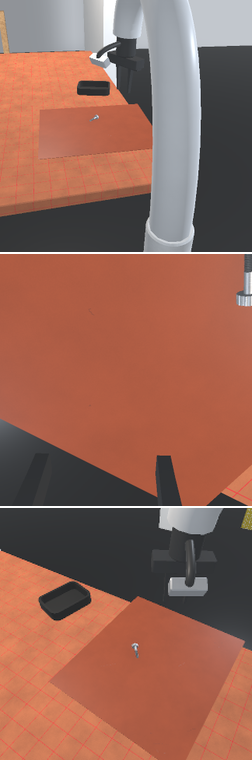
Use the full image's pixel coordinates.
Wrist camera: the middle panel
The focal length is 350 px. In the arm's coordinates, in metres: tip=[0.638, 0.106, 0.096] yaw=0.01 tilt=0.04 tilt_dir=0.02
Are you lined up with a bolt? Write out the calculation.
Bolt: pixel (248, 290)
Spot straight below the gripper: (108, 344)
Gap right in the picture ≈ 0.082 m
Gap up in the picture ≈ 0.037 m
Picture right, in the arm's axes = (cos(yaw), sin(yaw)) = (cos(0.01), sin(0.01)) = (1.000, 0.010)
Picture up, in the arm's axes = (-sin(yaw), cos(yaw)) = (-0.010, 1.000)
Move = gap right × picture right + gap up × picture up = 0.082 × (1.000, 0.010) + 0.037 × (-0.010, 1.000) = (0.082, 0.038) m
Target = tip + move = (0.638, 0.106) + (0.082, 0.038) = (0.720, 0.144) m
Length of the move = √(0.082² + 0.038²) = 0.090 m
Lined up (within 0.02 m)? 0.090 ≥ 0.02, so no
